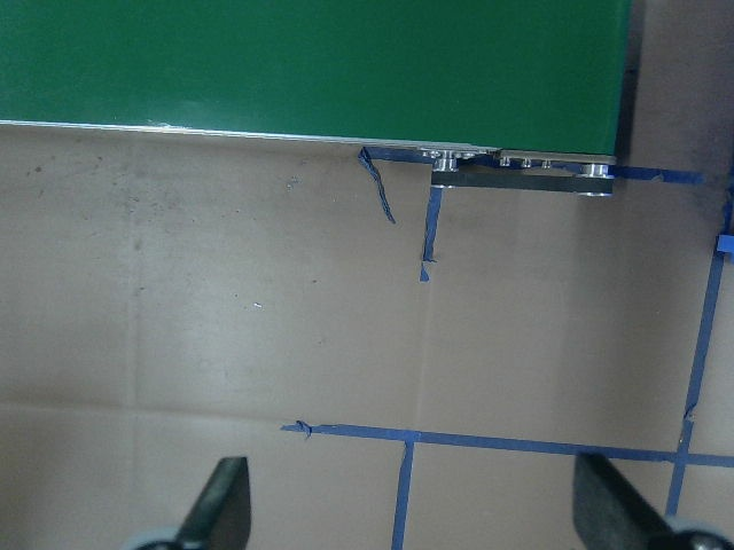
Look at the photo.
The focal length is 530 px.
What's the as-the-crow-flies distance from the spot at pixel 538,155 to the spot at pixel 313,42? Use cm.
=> 16.8 cm
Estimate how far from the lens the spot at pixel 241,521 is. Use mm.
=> 137 mm
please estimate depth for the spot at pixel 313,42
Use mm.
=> 355 mm
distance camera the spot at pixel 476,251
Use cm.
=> 44.3 cm
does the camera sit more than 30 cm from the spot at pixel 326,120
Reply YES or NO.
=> YES
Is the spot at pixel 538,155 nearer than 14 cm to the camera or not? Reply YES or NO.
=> NO
